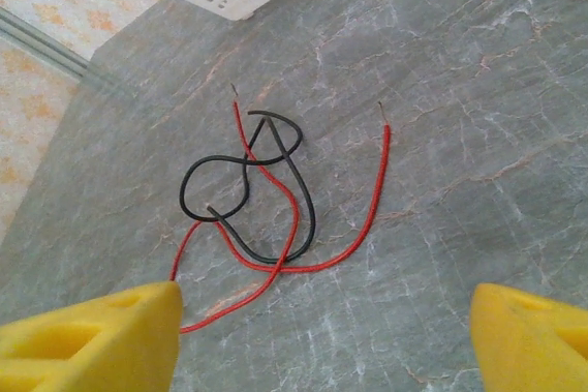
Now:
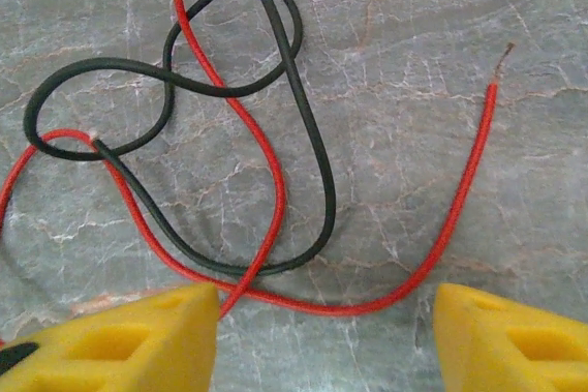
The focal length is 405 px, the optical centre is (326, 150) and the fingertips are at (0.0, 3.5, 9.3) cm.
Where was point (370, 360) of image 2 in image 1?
[347, 286]
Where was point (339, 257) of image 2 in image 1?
[327, 237]
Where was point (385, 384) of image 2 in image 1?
[356, 297]
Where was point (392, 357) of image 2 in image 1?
[358, 280]
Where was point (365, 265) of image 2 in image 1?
[340, 236]
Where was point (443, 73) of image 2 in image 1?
[366, 130]
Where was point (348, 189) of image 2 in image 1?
[328, 201]
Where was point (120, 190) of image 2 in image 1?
[224, 238]
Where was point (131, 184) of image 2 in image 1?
[229, 231]
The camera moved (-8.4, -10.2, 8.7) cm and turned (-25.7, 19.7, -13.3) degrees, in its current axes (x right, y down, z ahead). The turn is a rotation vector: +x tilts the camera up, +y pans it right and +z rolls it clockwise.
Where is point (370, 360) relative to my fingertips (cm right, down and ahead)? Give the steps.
Match in image 1: (347, 286)
Lens distortion: small
With the camera's turn undone = (347, 286) rotated by (25.7, -19.7, 13.3) degrees = (194, 86)
Disparity in y = 86 − 360 = -274 px
Pixels from centre = 86 − 150 = -64 px
Depth = (focal length × move down − pixels from centre × move ahead) / disparity = (405 × (-10.2) − (-64) × 8.7) / (-274) = (-4131 − (-556.8)) / (-274) = -3574.2 / (-274) = 13.0 cm
Right of the camera = (x − centre x) × depth / focal length = (370 − 326) × 13.0 / 405 = 1.4 cm
Down from the camera = (y − centre y) × depth / focal length = (360 − 150) × 13.0 / 405 = 6.7 cm
From the fingertips = (right, down, depth) − fingertips = (1.4, 6.7, 13.0) − (0.0, 3.5, 9.3) = (1.4, 3.2, 3.7) cm
Would closing now pinch that exact spot? no
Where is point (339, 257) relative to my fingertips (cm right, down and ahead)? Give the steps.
Match in image 1: (327, 237)
Lens distortion: small
With the camera's turn undone = (327, 237) rotated by (25.7, -19.7, 13.3) degrees = (181, 32)
Disparity in y = 32 − 257 = -225 px
Pixels from centre = 32 − 150 = -118 px
Depth = (focal length × move down − pixels from centre × move ahead) / disparity = (405 × (-10.2) − (-118) × 8.7) / (-225) = (-4131 − (-1026.6)) / (-225) = -3104.4 / (-225) = 13.8 cm
Right of the camera = (x − centre x) × depth / focal length = (339 − 326) × 13.8 / 405 = 0.4 cm
Down from the camera = (y − centre y) × depth / focal length = (257 − 150) × 13.8 / 405 = 3.6 cm
From the fingertips = (right, down, depth) − fingertips = (0.4, 3.6, 13.8) − (0.0, 3.5, 9.3) = (0.4, 0.1, 4.5) cm
Would closing now pinch that exact spot? no
